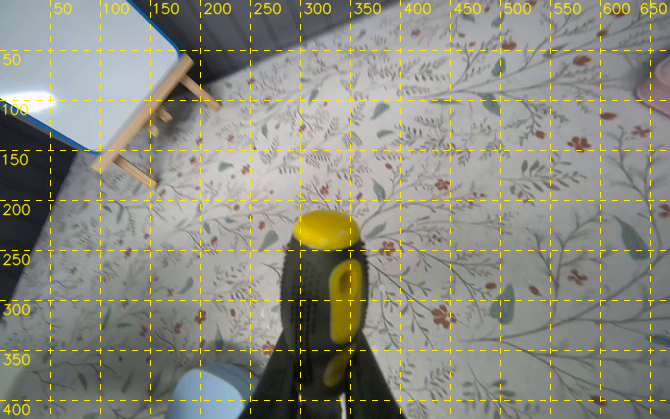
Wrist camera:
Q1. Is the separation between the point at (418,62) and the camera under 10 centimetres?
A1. No.

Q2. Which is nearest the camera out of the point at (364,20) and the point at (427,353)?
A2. The point at (427,353).

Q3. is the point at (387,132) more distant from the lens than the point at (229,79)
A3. No.

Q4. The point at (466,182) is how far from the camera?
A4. 26.1 centimetres.

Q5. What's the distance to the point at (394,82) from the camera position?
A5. 35.2 centimetres.

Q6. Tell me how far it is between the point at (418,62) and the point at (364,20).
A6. 15.9 centimetres.

